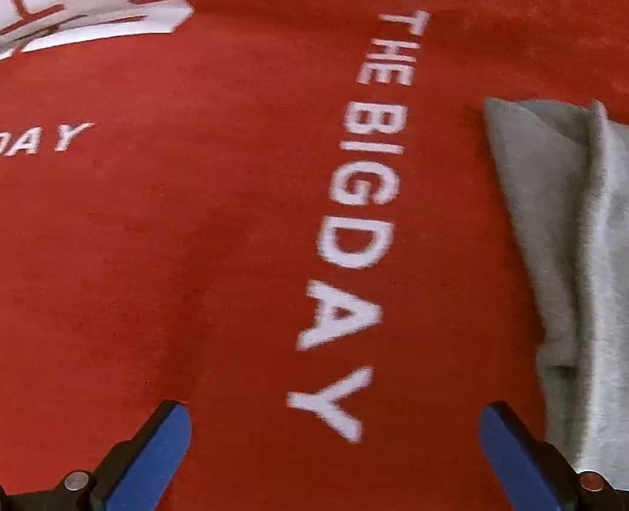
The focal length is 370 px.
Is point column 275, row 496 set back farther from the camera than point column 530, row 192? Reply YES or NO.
NO

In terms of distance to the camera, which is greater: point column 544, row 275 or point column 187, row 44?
point column 187, row 44

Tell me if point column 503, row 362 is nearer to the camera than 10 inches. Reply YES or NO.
YES

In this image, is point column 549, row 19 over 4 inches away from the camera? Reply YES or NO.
YES

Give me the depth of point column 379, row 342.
approximately 6.5 inches

